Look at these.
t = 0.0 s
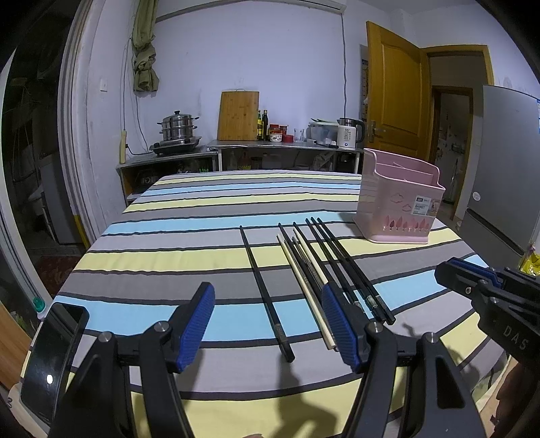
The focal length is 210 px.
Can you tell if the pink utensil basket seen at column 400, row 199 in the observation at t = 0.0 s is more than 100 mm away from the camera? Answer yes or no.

Yes.

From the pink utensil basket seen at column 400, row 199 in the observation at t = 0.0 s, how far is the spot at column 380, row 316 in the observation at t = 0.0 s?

187 mm.

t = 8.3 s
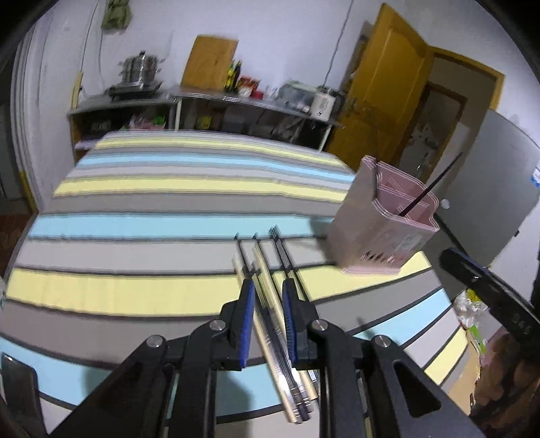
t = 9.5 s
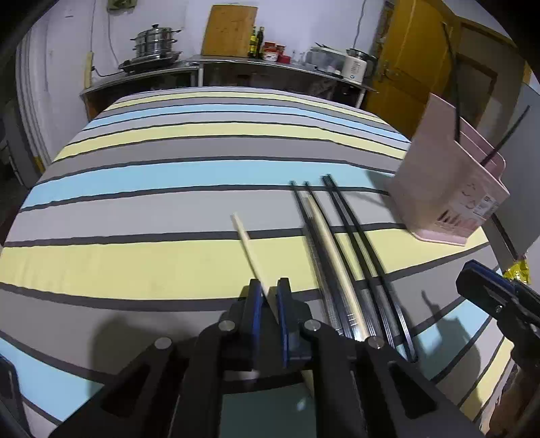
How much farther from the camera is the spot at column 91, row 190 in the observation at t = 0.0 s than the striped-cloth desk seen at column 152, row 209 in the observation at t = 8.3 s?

629 mm.

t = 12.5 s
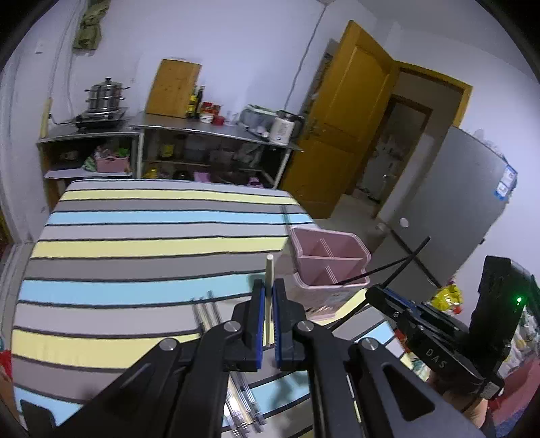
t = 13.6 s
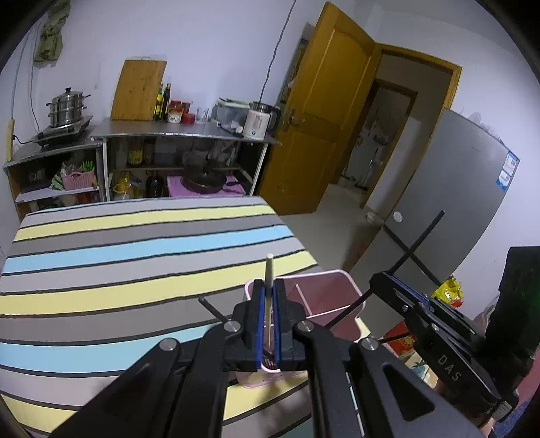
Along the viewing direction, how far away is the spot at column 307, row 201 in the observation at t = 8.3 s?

388 mm.

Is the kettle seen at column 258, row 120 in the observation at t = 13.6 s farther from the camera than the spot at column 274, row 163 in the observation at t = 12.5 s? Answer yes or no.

No.

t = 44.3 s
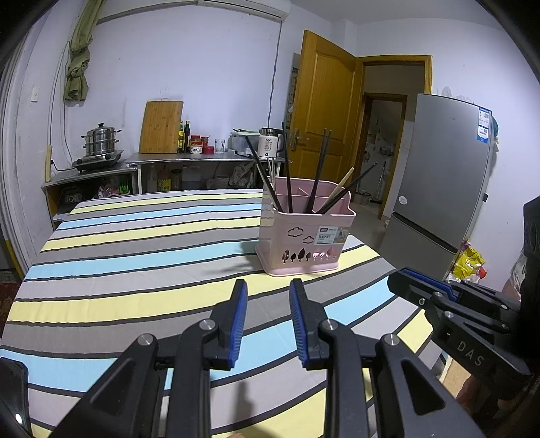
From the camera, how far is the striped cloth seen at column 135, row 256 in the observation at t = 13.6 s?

338 mm.

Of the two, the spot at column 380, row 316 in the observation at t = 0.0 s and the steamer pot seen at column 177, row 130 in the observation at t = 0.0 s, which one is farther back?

The steamer pot seen at column 177, row 130 in the observation at t = 0.0 s.

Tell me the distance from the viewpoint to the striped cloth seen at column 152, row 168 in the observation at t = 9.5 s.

185 mm.

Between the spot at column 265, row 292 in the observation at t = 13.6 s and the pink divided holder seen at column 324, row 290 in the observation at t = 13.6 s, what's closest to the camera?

The spot at column 265, row 292 in the observation at t = 13.6 s.

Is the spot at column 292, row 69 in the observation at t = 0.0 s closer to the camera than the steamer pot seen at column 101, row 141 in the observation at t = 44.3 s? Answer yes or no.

No.

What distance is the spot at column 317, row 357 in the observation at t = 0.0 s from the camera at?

150 mm.

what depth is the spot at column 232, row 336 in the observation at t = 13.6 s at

74 mm.

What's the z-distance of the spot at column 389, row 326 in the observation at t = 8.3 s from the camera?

226 mm.

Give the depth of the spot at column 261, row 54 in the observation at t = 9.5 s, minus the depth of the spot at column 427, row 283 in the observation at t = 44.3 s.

919 mm.

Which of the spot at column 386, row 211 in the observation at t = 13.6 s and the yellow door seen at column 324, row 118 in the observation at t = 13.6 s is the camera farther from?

The spot at column 386, row 211 in the observation at t = 13.6 s.

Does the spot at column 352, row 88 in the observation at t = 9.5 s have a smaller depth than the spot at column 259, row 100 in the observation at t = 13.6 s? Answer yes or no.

Yes.

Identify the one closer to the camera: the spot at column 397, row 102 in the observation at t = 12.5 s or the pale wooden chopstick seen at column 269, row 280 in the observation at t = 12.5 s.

The pale wooden chopstick seen at column 269, row 280 in the observation at t = 12.5 s.

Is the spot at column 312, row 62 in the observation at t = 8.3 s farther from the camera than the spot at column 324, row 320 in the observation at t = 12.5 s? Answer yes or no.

Yes.

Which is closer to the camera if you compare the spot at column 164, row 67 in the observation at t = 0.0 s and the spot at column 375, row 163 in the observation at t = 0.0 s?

The spot at column 375, row 163 in the observation at t = 0.0 s.

